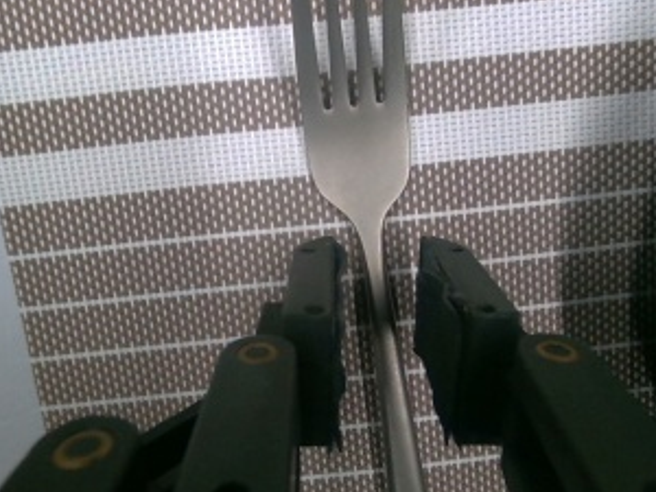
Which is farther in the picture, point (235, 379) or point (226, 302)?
point (226, 302)

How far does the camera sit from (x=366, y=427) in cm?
12.2

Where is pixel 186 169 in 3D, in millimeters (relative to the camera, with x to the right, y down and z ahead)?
(-32, -18, 110)

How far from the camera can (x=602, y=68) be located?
108 mm

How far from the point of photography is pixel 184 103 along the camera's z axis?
0.352ft

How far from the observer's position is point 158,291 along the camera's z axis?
11.5cm

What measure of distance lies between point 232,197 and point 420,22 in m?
0.058

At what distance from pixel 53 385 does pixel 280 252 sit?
6.6 centimetres

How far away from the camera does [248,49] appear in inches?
4.16

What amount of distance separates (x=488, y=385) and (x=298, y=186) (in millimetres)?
62

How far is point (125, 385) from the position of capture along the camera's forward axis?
0.118 metres

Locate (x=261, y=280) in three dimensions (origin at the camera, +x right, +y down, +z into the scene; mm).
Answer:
(-16, 8, 115)

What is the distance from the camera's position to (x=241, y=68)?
0.106 m

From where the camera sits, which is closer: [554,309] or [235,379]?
[235,379]

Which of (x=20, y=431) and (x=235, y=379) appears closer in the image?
(x=235, y=379)

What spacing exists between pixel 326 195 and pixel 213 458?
6.9cm

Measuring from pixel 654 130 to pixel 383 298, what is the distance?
76 mm

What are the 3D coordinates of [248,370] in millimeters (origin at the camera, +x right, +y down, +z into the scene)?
(-11, 17, 66)

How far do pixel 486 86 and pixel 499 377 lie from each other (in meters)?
0.069

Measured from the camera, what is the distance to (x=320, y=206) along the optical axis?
112 mm

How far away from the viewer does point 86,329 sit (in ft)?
0.380
